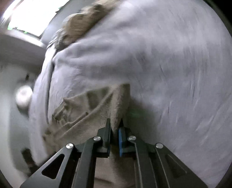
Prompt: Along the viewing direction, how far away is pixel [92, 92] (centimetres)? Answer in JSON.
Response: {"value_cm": 18.1}

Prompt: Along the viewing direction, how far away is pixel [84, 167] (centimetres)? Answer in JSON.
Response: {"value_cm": 4.4}

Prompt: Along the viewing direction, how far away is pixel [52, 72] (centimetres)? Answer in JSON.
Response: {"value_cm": 49.4}

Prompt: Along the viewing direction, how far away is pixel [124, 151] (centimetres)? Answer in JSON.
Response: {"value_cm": 6.7}

